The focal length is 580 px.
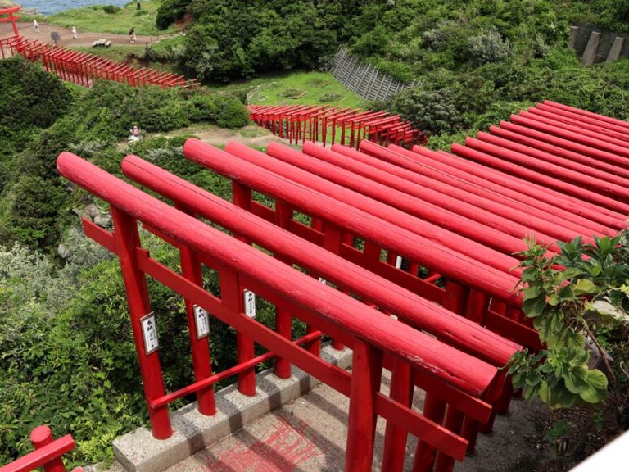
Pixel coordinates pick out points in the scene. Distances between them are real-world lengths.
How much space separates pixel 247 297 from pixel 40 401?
7.38 feet

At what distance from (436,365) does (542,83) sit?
17.5 m

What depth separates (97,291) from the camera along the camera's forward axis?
580 centimetres

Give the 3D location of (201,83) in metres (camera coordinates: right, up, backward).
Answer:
(-5.66, 7.59, -29.31)

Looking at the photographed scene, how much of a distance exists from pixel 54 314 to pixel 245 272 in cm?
380

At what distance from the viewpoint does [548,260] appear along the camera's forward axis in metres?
2.84

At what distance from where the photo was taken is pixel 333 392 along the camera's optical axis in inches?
228

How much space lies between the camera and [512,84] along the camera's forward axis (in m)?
19.3

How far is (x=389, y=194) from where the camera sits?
444cm

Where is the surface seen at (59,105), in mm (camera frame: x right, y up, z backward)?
(-10216, 5234, -23598)

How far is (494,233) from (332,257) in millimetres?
1375

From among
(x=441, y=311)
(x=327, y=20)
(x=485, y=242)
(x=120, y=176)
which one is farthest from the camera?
(x=327, y=20)

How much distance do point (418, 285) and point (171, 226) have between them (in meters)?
1.63

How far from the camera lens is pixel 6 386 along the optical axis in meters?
5.22

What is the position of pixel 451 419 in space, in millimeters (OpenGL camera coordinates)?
(903, -1204, -3826)

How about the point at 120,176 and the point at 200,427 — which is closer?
the point at 200,427

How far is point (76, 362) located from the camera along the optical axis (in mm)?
5424

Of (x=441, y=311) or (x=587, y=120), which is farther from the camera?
(x=587, y=120)

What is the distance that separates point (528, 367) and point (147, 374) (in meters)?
3.09

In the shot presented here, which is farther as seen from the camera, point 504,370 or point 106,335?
point 106,335

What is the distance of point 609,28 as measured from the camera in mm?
22836

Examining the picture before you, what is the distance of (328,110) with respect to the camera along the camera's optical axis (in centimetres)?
2204

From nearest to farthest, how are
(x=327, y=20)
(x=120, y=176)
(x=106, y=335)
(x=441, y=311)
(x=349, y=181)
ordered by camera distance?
(x=441, y=311)
(x=349, y=181)
(x=106, y=335)
(x=120, y=176)
(x=327, y=20)
